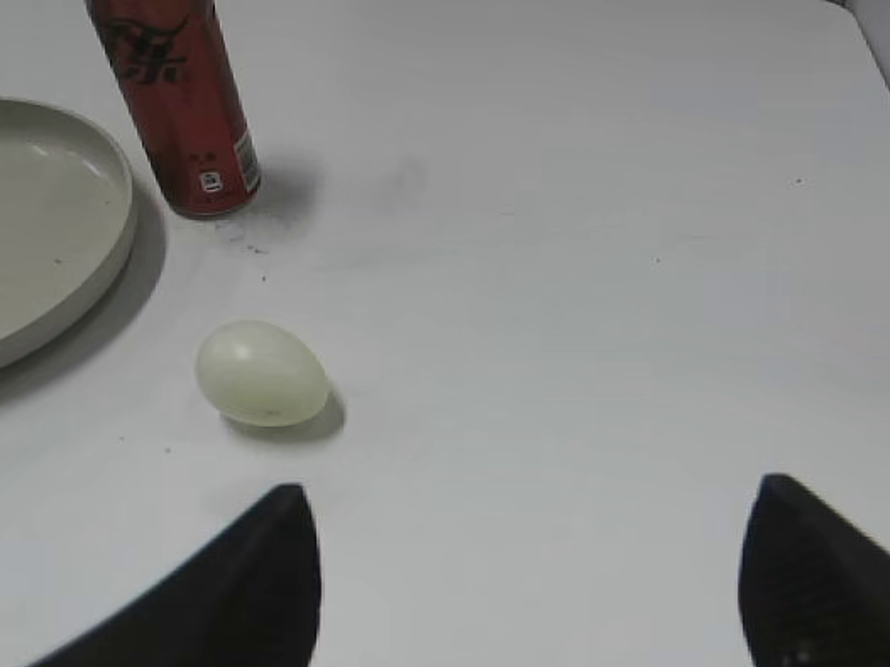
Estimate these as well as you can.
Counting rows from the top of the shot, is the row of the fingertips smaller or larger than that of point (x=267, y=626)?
The row number is smaller for the fingertips.
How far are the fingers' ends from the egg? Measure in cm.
26.0 cm.
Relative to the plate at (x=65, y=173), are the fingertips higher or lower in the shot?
The fingertips are lower in the shot.
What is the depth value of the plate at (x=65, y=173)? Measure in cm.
The plate sits about 45.9 cm away.
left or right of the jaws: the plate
Left, I think.
